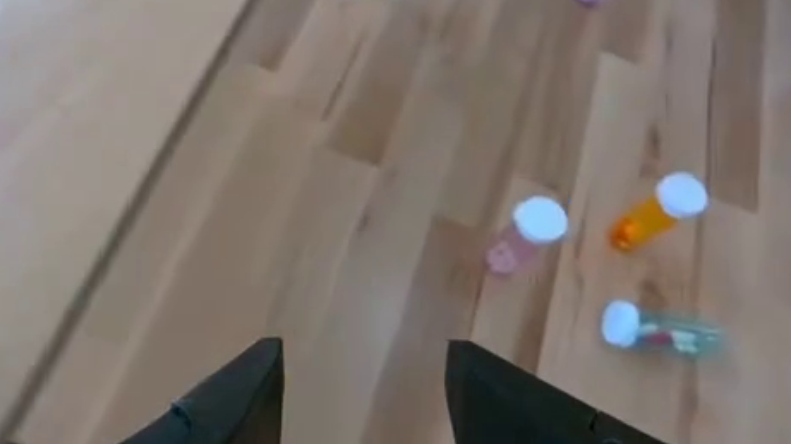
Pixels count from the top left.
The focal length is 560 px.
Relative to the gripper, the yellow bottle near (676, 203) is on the right.
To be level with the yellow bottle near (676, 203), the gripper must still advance 8.3 inches.
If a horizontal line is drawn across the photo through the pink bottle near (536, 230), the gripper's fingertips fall below it.
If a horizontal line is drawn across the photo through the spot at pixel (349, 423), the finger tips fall above it.
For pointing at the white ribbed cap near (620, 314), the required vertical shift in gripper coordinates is down.
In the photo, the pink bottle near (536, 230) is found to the right of the gripper.
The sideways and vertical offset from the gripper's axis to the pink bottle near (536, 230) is 4.0 inches right and 1.0 inches down.
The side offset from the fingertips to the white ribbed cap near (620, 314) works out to 6.6 inches right.
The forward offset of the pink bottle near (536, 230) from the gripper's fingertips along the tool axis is 7.5 inches.
